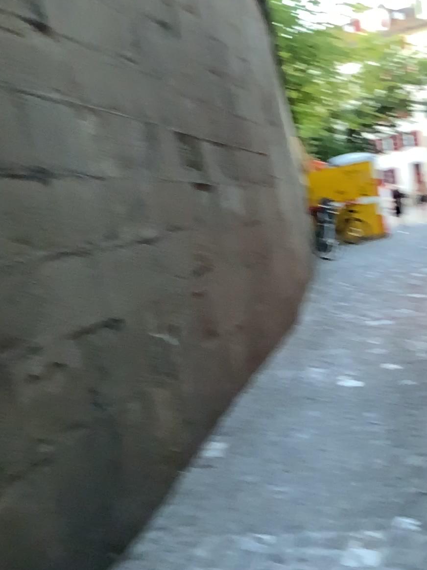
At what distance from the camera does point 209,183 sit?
4.32 m

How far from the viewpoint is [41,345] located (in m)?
2.59

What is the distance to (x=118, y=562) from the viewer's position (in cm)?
276

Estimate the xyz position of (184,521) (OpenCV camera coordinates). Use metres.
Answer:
(-0.11, 0.92, 3.03)

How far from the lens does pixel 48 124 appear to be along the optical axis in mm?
2793

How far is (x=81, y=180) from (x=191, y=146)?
4.17 ft

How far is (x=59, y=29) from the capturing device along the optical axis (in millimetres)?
3007

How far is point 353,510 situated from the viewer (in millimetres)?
2933

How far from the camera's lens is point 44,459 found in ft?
8.34

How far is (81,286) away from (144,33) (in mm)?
1569

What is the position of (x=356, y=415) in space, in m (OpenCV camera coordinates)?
(0.74, 0.67, 3.99)

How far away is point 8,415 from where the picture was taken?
2.44 m

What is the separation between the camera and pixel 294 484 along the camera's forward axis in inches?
128

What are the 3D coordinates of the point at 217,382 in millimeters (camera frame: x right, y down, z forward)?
(21, 509, 4085)
